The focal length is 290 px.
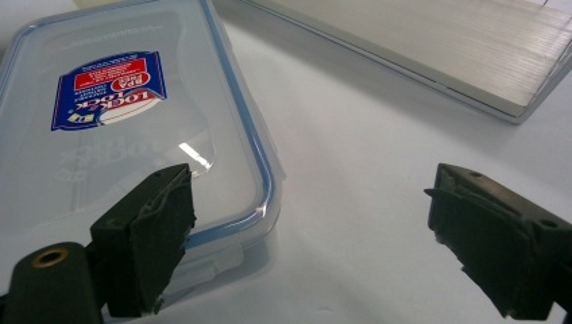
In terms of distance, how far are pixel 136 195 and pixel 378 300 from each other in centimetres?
12.5

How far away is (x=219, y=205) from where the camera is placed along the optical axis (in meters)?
0.11

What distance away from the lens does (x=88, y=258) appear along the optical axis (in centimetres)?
6.2

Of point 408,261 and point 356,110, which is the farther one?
point 356,110

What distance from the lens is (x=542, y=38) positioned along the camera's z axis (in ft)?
0.78

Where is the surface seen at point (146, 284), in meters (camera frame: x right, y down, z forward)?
(-0.032, 0.028, 0.067)

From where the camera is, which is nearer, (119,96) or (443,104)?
(119,96)

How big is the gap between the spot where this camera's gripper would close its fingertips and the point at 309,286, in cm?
6.8

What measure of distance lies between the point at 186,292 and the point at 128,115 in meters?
0.09

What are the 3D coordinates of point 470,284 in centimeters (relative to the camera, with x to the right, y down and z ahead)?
(9.4, 6.1, 14.7)

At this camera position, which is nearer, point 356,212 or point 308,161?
point 356,212

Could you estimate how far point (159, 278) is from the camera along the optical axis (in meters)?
0.07

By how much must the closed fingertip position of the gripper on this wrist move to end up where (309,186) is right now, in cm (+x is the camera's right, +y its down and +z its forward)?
(0.7, 0.7, 7.3)

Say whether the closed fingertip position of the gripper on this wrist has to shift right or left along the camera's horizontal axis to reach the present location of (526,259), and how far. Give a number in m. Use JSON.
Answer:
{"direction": "right", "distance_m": 0.043}

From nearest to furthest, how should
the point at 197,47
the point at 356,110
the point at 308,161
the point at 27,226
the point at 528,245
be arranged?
1. the point at 528,245
2. the point at 27,226
3. the point at 197,47
4. the point at 308,161
5. the point at 356,110

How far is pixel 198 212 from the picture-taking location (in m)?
0.10

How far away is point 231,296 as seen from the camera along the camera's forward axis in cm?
15.0

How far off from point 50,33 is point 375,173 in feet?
0.73

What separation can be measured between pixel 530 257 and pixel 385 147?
142 mm

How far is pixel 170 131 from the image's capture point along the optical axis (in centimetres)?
12.9

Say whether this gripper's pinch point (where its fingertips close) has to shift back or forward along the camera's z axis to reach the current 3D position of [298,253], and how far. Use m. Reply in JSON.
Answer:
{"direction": "forward", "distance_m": 0.049}

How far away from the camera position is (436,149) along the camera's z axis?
0.20 metres

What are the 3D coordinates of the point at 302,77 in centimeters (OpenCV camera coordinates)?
(1.5, -7.2, 24.8)

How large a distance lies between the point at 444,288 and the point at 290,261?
79 mm

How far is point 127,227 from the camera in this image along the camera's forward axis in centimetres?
6.3

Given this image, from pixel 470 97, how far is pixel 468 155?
0.05 meters

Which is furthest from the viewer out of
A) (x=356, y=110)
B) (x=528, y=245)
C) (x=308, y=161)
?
(x=356, y=110)
